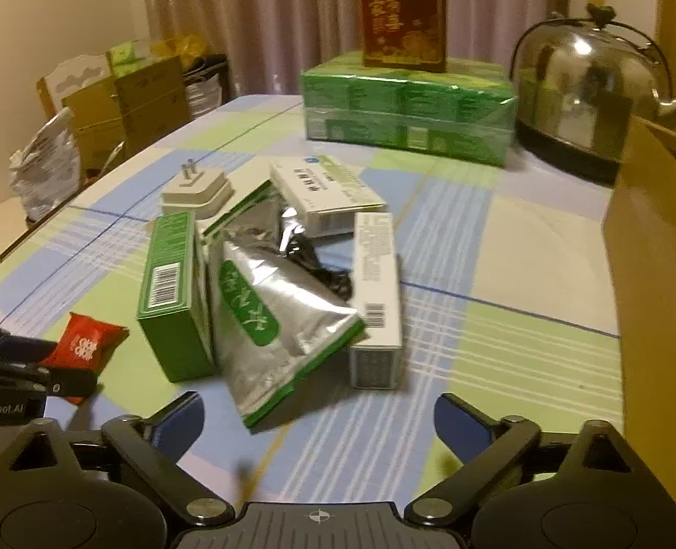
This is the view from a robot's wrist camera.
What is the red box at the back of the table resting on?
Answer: A plastic-wrapped green pack
Estimate how far from the lens pixel (404, 376) is. Measure in cm. Reply in plain English.
Answer: The camera is separated from pixel (404, 376) by 21.5 cm.
From where the camera is, is pixel (606, 444) the more distant one compared to the silver foil pouch located at (279, 324)?
Answer: no
Depth-wise, pixel (459, 200) or pixel (311, 57): which comes first? Reply in plain English.
Answer: In the depth comparison of pixel (459, 200) and pixel (311, 57), the closer one is pixel (459, 200).
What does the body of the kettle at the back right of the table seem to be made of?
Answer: Shiny metal
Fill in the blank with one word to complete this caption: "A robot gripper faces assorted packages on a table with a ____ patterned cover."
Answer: Plaid
Please tell me the depth of pixel (588, 341) as seen from the camera. Measure in cm. Reply in plain English.
Answer: The distance from the camera to pixel (588, 341) comes out to 22.6 cm.
